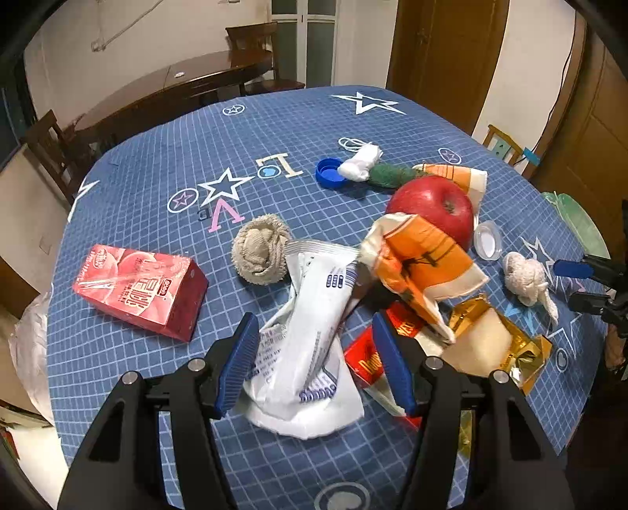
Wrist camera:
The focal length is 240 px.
- Jaw opening for the beige cloth ball at x=261, y=251? Tell me briefly.
- Just about 3.5 cm.
- Between the red packet at x=363, y=363 and the beige cloth ball at x=261, y=251, which is further from where the shot was taken? Tell me briefly.
- My answer is the beige cloth ball.
- Can you tell how far the blue star-patterned tablecloth at x=165, y=169 is from the camera? Tell me briefly.
- That's 26.6 cm.
